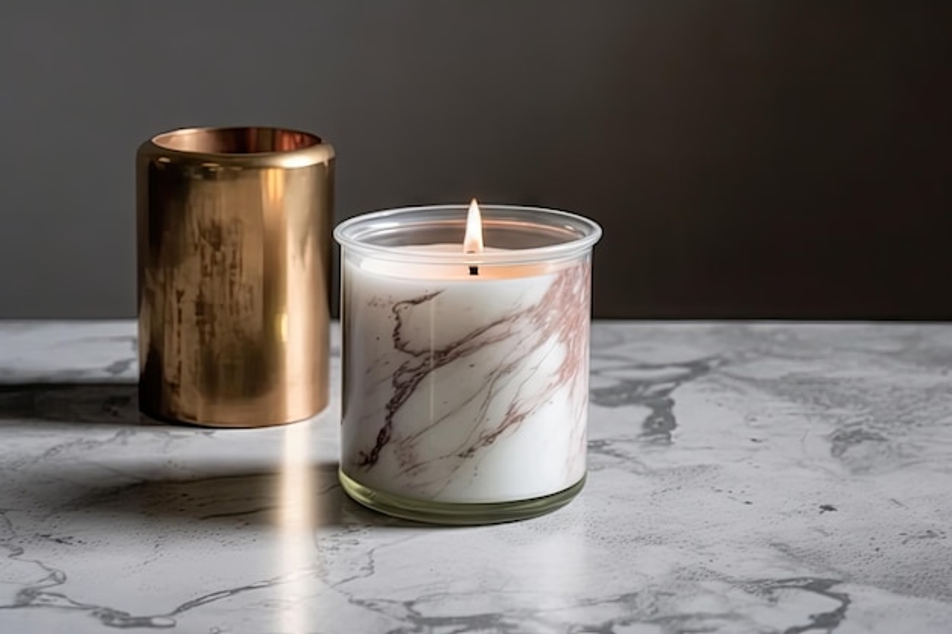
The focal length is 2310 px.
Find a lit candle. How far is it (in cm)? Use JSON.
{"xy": [466, 359], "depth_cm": 70.8}
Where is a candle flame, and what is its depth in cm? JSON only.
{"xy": [473, 230], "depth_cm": 73.2}
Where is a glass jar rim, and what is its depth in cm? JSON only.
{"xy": [455, 218], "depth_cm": 77.6}
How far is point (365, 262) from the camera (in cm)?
72.6
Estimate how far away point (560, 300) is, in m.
0.722
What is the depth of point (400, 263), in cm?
71.4
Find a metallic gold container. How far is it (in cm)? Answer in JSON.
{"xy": [234, 274], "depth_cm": 79.4}
